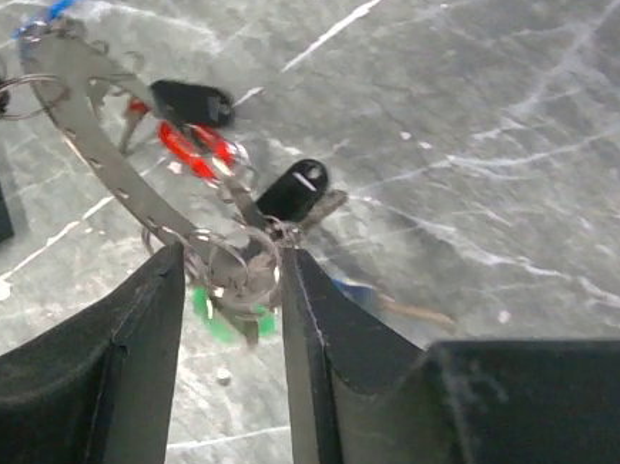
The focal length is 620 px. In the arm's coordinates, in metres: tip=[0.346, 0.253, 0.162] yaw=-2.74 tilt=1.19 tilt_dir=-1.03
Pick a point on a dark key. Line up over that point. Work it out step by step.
Dark key: pixel (285, 202)
Where the gripper would land: (352, 315)
Error right in the image ≈ -0.030 m
Error up in the image ≈ 0.055 m
Image right, in the arm's axes = (cos(yaw), sin(yaw)) = (cos(-2.74), sin(-2.74)) = (-0.920, -0.391)
Image up, in the arm's axes = (-sin(yaw), cos(yaw)) = (0.391, -0.920)
Move = error right * image right + error up * image up = -0.030 * (-0.920, -0.391) + 0.055 * (0.391, -0.920) = (0.049, -0.039) m
Goal = tip + move = (0.346, 0.253) + (0.049, -0.039) = (0.395, 0.214) m
Length of the move = sqrt(0.049^2 + (-0.039)^2) = 0.063 m
Lined up before moving (within 0.02 m)? 0.063 >= 0.02, so no
